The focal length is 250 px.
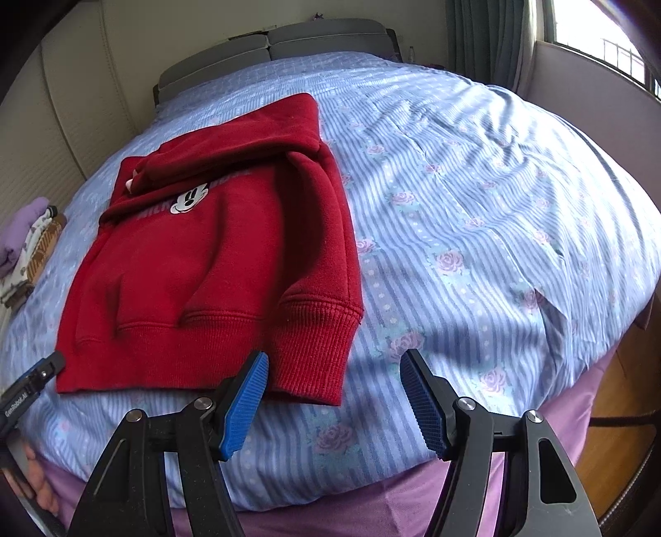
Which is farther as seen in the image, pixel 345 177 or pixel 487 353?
pixel 345 177

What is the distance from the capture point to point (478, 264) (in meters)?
0.155

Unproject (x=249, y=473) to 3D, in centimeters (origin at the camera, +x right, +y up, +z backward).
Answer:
(-4.9, -10.9, -11.0)

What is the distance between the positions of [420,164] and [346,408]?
0.243 metres

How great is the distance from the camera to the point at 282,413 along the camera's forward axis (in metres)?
0.128

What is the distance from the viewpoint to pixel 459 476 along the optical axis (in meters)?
0.044

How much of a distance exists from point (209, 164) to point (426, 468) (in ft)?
1.083

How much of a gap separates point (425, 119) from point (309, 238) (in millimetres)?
308

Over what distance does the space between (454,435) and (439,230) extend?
16.1 centimetres

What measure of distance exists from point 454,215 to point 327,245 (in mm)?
124

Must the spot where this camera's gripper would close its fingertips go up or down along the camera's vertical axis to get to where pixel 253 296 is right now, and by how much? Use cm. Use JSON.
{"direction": "up", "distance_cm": 2.8}

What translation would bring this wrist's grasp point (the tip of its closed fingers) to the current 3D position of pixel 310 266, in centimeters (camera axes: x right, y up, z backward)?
(-1.4, 4.7, -1.6)

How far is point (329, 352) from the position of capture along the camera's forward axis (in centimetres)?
11.8

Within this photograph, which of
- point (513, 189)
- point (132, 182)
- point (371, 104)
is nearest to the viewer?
point (513, 189)

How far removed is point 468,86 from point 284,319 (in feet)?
2.717

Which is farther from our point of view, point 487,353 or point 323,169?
point 323,169

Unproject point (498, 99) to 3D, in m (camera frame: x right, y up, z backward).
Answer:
(0.399, 0.449, -0.397)

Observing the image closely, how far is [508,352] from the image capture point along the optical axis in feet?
0.419

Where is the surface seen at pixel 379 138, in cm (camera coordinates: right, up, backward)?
(5.5, 17.7, -27.1)

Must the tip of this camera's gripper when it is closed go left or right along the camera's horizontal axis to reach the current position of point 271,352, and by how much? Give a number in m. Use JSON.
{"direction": "left", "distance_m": 0.033}

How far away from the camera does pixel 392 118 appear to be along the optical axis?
1.021 ft

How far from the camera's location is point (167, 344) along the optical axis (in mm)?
145

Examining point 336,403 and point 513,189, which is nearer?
point 336,403

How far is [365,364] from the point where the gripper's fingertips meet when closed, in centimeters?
1.8

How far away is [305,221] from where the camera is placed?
0.185 meters

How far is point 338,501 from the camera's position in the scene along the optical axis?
0.314 ft

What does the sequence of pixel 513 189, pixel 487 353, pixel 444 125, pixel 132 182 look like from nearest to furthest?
pixel 487 353 < pixel 513 189 < pixel 132 182 < pixel 444 125
